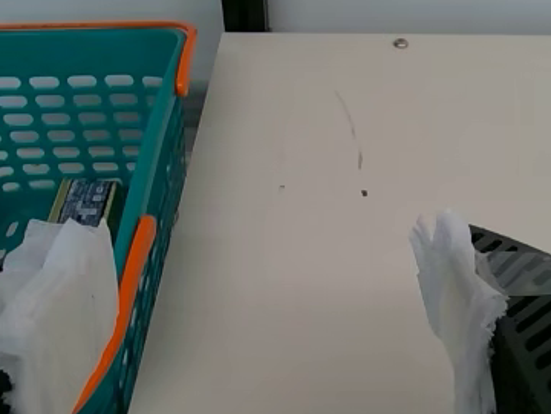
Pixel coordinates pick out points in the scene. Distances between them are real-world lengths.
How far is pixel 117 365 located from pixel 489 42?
1.458 feet

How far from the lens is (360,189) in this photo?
16.80 inches

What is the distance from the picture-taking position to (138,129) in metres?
0.574

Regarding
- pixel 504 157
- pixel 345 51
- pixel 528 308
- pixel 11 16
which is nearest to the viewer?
pixel 528 308

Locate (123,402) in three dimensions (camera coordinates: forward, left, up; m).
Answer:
(0.318, 0.081, -0.105)

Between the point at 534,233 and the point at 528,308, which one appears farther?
the point at 534,233

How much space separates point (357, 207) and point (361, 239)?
0.097ft

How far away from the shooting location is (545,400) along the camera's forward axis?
3.03 inches

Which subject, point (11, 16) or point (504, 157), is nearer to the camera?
point (504, 157)

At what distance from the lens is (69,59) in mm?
536

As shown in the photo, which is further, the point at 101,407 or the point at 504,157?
the point at 504,157

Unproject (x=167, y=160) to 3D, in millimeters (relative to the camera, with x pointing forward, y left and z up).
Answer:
(394, 69, 30)

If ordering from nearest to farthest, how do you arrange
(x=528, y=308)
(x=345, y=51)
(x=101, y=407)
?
1. (x=528, y=308)
2. (x=101, y=407)
3. (x=345, y=51)

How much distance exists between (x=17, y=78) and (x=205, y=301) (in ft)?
1.073

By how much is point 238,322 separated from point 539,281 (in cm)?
26.9

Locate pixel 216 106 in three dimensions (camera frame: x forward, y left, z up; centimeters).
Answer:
(50.4, 4.8, 8.2)

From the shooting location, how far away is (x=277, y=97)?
0.508 metres

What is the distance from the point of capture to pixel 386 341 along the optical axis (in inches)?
13.34

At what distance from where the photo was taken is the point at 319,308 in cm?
35.7

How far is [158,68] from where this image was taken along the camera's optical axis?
526 millimetres

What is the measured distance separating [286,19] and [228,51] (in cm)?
9.8

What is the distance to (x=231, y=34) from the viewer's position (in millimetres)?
585

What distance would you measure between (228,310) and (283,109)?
20.0cm
